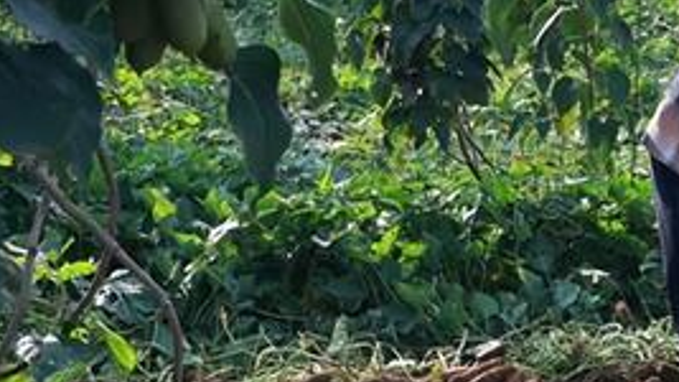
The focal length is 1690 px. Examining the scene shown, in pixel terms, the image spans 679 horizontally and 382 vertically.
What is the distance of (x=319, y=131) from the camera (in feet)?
25.9

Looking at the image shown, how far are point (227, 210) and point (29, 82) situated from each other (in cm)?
425

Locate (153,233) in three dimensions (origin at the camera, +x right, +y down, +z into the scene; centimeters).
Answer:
(-57, 13, 530)

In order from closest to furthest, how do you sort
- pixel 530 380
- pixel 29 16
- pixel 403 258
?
1. pixel 29 16
2. pixel 530 380
3. pixel 403 258

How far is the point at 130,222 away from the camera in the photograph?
5370 mm

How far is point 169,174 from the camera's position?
586cm

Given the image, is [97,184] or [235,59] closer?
[235,59]

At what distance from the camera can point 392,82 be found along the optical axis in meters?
5.15

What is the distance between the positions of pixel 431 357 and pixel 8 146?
363cm

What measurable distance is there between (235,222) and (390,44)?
0.77 metres

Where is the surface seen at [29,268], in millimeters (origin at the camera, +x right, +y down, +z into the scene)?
(-365, 90, 2023)

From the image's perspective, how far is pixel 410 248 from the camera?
17.0ft

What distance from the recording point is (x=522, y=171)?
587 cm

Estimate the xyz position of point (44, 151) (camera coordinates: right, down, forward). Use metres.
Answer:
(-0.19, -0.03, 1.13)

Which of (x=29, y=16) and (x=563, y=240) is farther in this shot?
(x=563, y=240)

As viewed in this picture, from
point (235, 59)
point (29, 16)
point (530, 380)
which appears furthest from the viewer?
point (530, 380)

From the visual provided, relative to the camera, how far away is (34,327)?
113 inches

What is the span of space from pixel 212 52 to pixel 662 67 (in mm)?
8233

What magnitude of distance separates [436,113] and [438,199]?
1.83ft

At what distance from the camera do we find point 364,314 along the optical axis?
5.09 metres

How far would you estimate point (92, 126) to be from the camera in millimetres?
1154

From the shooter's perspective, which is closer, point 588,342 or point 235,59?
point 235,59

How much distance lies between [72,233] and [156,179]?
679 mm
